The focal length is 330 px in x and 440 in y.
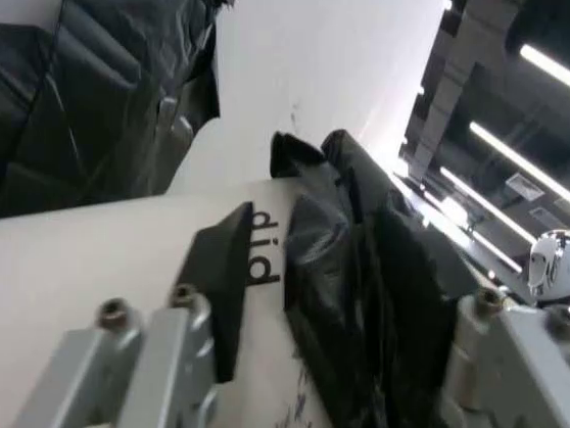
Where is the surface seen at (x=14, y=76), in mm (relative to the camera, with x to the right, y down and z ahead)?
(-246, -94, 304)

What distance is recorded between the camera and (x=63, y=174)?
0.335 meters

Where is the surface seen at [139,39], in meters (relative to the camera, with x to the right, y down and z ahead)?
(-0.156, -0.141, 0.359)

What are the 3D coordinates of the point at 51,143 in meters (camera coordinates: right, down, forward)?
(-0.219, -0.050, 0.312)

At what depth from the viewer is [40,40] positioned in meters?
0.319

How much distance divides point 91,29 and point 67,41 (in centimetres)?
2.5

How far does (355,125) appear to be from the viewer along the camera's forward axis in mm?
1434

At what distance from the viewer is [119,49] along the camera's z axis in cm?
34.2

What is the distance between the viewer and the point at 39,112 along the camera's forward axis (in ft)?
0.965

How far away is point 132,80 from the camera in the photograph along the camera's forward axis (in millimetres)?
366

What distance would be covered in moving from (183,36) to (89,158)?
16.0cm

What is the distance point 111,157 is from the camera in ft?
1.252

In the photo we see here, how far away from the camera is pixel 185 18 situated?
1.342 feet

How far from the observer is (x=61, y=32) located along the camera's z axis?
0.965 ft
